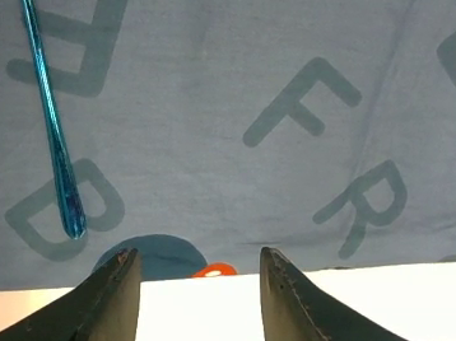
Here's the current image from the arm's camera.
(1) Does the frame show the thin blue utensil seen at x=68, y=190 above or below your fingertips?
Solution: In the frame, the thin blue utensil seen at x=68, y=190 is above the fingertips.
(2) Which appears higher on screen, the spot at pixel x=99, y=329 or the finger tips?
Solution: The finger tips are higher in the image.
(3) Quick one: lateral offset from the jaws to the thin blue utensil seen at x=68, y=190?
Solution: Estimate: 6.6 centimeters left.
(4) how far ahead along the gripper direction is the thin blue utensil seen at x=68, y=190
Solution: Roughly 8.2 centimeters.
